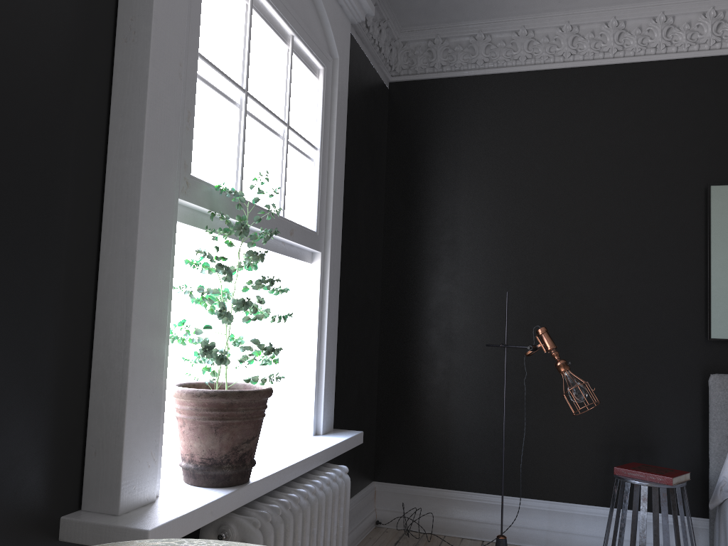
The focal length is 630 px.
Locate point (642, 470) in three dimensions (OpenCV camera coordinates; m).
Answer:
(1.67, 1.11, 3.78)

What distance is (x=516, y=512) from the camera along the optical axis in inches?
179

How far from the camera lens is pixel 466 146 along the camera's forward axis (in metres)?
4.92

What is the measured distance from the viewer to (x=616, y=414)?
14.6 feet

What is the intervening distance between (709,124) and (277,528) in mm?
4010

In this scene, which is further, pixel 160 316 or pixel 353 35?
pixel 353 35

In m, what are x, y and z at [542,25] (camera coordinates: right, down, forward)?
(1.34, -1.95, 4.74)

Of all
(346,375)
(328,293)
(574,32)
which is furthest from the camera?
(574,32)

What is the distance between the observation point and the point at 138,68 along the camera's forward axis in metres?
1.94

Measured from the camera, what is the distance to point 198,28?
7.35 ft

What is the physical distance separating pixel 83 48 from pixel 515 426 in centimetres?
380

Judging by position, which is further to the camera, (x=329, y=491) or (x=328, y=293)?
(x=328, y=293)

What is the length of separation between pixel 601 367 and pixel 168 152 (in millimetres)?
3539

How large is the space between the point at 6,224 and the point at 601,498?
13.7 ft

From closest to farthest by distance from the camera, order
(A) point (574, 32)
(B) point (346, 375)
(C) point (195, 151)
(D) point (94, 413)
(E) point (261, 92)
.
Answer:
(D) point (94, 413) < (C) point (195, 151) < (E) point (261, 92) < (B) point (346, 375) < (A) point (574, 32)

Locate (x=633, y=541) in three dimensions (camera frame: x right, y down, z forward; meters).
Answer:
(1.73, 1.65, 4.06)

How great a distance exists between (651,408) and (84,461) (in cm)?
379

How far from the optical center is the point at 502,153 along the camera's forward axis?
4828mm

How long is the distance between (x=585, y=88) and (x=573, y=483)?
9.46 feet

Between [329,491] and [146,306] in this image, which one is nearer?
[146,306]

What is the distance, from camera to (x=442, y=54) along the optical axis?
4976 mm

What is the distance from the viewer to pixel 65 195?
5.89 ft

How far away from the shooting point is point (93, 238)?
6.26 feet
